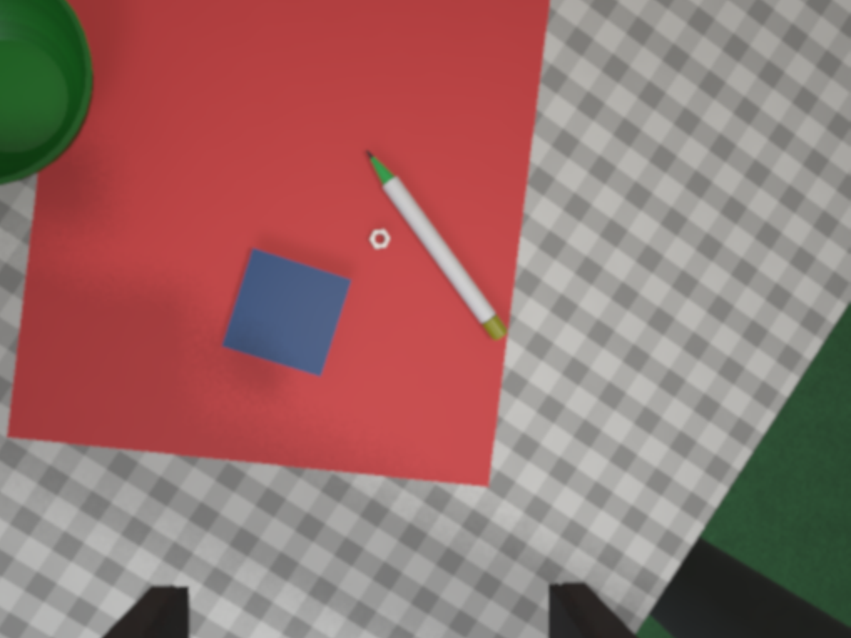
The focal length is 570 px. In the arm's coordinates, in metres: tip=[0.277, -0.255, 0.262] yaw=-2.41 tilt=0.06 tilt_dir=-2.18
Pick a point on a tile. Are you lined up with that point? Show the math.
Tile: at (286, 313)
Going straight down, the gripper lands at: (350, 430)
Gap right in the picture ≈ -0.035 m
Gap up in the picture ≈ 0.066 m
Picture right, in the arm's axes = (cos(yaw), sin(yaw)) = (cos(-2.41), sin(-2.41)) = (-0.744, -0.668)
Picture up, in the arm's axes = (-sin(yaw), cos(yaw)) = (0.668, -0.744)
Move = gap right × picture right + gap up × picture up = -0.035 × (-0.744, -0.668) + 0.066 × (0.668, -0.744) = (0.070, -0.026) m
Target = tip + move = (0.277, -0.255) + (0.070, -0.026) = (0.347, -0.281) m
Distance to move = √(0.070² + (-0.026)²) = 0.075 m
Lined up (within 0.02 m)? 0.075 ≥ 0.02, so no
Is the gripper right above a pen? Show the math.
Pen: at (438, 251)
Going straight down, the gripper lands at: (350, 430)
Gap right in the picture ≈ 0.048 m
Gap up in the picture ≈ 0.100 m
Picture right, in the arm's axes = (cos(yaw), sin(yaw)) = (cos(-2.41), sin(-2.41)) = (-0.744, -0.668)
Picture up, in the arm's axes = (-sin(yaw), cos(yaw)) = (0.668, -0.744)
Move = gap right × picture right + gap up × picture up = 0.048 × (-0.744, -0.668) + 0.100 × (0.668, -0.744) = (0.031, -0.106) m
Target = tip + move = (0.277, -0.255) + (0.031, -0.106) = (0.308, -0.361) m
Distance to move = √(0.031² + (-0.106)²) = 0.110 m
Lined up (within 0.02 m)? 0.110 ≥ 0.02, so no
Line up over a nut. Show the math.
Nut: at (383, 234)
Going straight down, the gripper lands at: (350, 430)
Gap right in the picture ≈ 0.018 m
Gap up in the picture ≈ 0.110 m
Picture right, in the arm's axes = (cos(yaw), sin(yaw)) = (cos(-2.41), sin(-2.41)) = (-0.744, -0.668)
Picture up, in the arm's axes = (-sin(yaw), cos(yaw)) = (0.668, -0.744)
Move = gap right × picture right + gap up × picture up = 0.018 × (-0.744, -0.668) + 0.110 × (0.668, -0.744) = (0.060, -0.094) m
Target = tip + move = (0.277, -0.255) + (0.060, -0.094) = (0.337, -0.349) m
Distance to move = √(0.060² + (-0.094)²) = 0.112 m
Lined up already (within 0.02 m)? 0.112 ≥ 0.02, so no
